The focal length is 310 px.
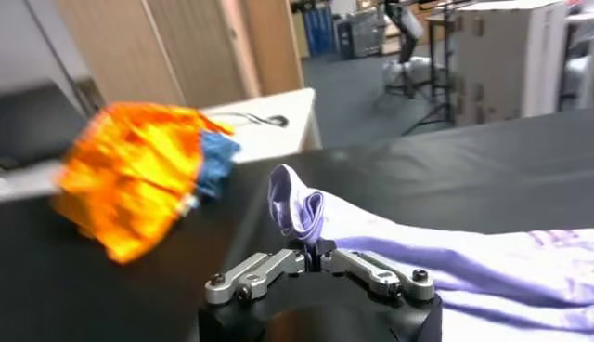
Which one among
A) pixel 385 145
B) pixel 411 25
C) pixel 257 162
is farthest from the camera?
pixel 411 25

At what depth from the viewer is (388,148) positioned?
55.3 centimetres

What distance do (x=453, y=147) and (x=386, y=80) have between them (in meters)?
3.705

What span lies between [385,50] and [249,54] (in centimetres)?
413.0

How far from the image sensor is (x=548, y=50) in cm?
107.3

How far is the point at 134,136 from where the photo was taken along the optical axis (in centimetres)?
53.5

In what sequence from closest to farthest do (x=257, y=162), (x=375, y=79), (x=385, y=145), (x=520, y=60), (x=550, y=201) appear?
(x=550, y=201)
(x=385, y=145)
(x=257, y=162)
(x=520, y=60)
(x=375, y=79)

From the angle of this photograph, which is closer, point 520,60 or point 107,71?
point 520,60

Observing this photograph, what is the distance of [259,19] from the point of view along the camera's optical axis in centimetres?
200.6

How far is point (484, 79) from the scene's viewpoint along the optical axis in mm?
1458

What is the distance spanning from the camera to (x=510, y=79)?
1231 mm

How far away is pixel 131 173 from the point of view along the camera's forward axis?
497mm

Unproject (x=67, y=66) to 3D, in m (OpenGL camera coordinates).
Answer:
(-2.409, 1.101, -3.162)

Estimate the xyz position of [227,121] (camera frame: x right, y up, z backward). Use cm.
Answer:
(-23.0, 16.7, -101.0)

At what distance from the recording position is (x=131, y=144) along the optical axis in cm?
53.5

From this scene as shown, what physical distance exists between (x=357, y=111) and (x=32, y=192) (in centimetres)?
291.7

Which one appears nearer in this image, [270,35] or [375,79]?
[270,35]

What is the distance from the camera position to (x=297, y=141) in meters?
0.719

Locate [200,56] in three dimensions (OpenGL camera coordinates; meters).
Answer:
(-0.582, 0.697, -1.834)

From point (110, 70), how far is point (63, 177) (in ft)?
5.599

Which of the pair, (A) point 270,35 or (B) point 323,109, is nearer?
(A) point 270,35

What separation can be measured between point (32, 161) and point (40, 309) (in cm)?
78.6

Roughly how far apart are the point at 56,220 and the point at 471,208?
762 mm
